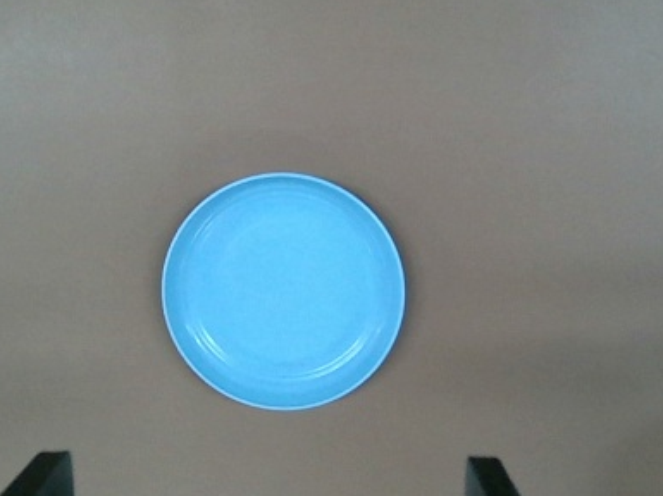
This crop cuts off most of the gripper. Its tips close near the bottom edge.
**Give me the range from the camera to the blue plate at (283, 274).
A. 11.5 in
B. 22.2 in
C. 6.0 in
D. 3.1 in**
B

